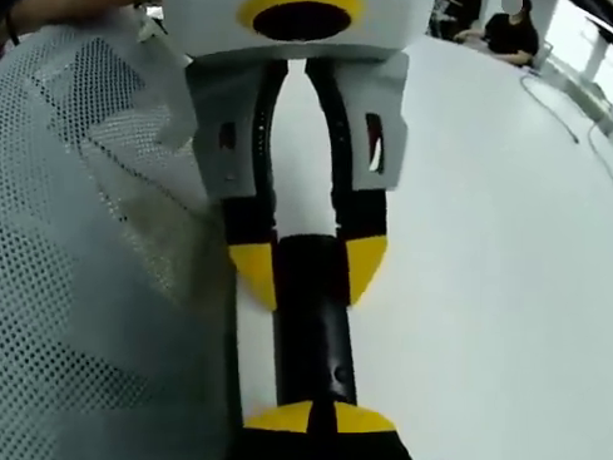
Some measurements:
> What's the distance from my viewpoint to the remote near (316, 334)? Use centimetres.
12.6 cm.
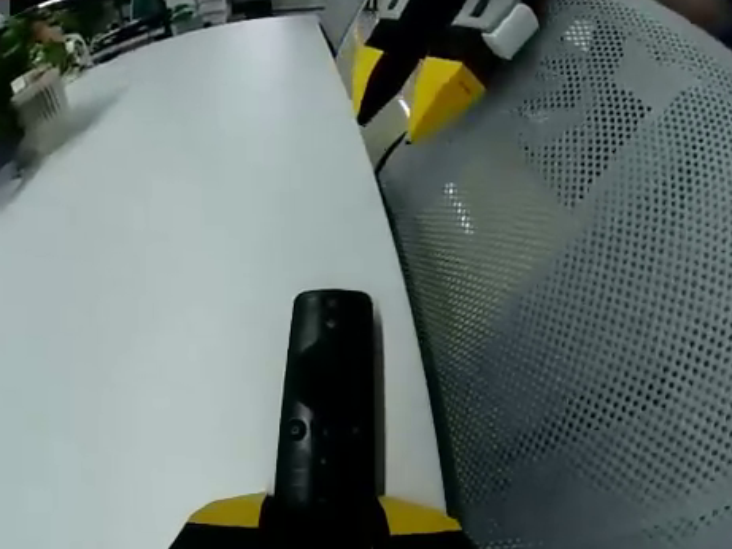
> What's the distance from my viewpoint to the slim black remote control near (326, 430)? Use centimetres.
10.3 cm.
